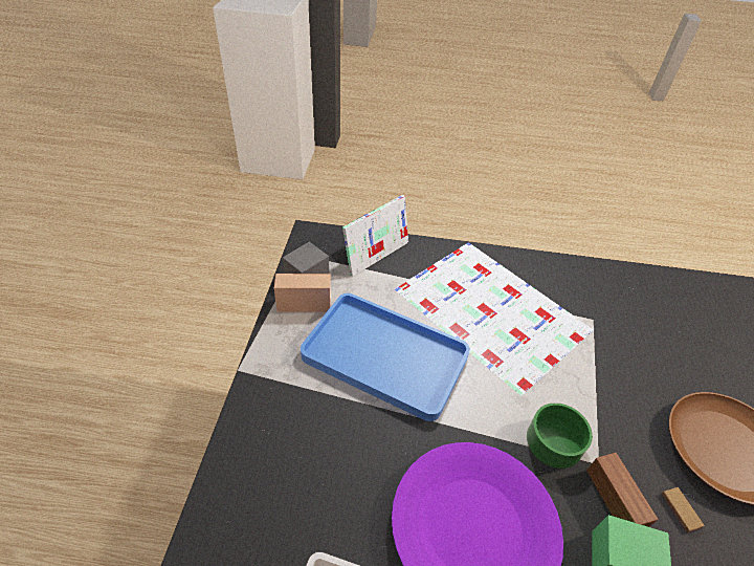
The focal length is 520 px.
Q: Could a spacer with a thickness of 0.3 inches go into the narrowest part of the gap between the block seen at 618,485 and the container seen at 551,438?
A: Yes.
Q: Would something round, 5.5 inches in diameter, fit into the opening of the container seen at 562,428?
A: No.
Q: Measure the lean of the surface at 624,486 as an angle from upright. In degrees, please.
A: 90°.
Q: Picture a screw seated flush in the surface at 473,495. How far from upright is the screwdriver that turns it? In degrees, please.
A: 0°.
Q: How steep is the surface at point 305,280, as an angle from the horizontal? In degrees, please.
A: 0°.
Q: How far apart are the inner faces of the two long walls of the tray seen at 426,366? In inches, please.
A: 5.6 inches.
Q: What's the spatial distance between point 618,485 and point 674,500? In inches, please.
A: 3.7 inches.
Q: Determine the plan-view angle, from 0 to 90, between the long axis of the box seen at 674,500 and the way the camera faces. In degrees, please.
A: 19°.
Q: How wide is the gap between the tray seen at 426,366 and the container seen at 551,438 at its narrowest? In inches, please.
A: 4.9 inches.
